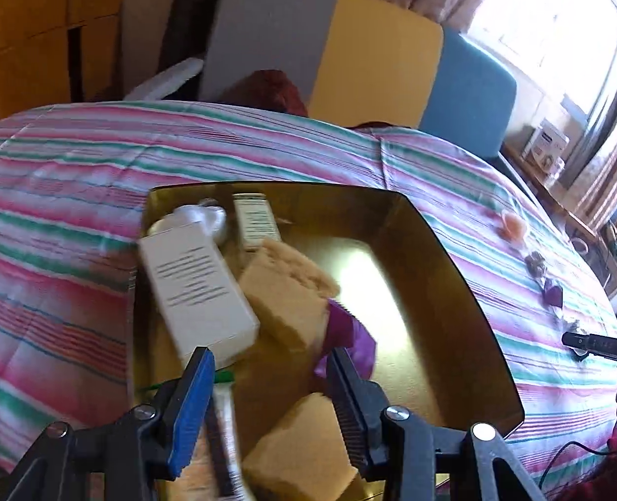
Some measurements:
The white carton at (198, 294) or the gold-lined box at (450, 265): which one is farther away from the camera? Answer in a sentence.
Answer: The gold-lined box, it's more distant.
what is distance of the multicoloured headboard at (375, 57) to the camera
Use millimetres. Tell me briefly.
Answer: Maybe 828 mm.
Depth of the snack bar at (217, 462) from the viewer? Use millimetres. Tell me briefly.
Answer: Close to 131 mm.
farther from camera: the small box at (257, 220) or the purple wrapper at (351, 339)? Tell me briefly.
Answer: Looks like the small box.
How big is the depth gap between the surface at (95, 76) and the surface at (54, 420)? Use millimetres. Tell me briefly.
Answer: Just about 688 mm.
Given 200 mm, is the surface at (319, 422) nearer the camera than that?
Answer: yes
